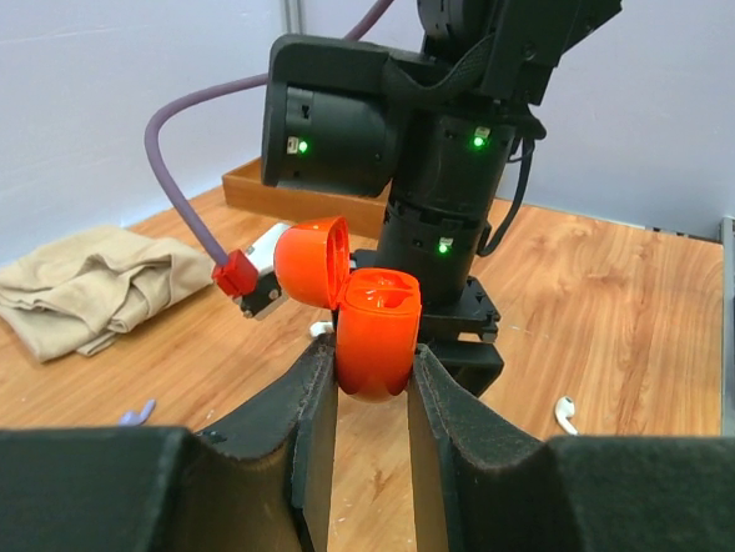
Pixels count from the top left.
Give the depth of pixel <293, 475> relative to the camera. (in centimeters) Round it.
7 centimeters.

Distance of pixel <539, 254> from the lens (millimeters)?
593 millimeters.

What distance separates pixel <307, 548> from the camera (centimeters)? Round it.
9 centimeters.

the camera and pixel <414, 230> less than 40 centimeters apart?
Yes.

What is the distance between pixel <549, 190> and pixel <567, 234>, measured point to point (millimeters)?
173 millimeters.

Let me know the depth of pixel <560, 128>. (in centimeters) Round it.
73 centimeters.

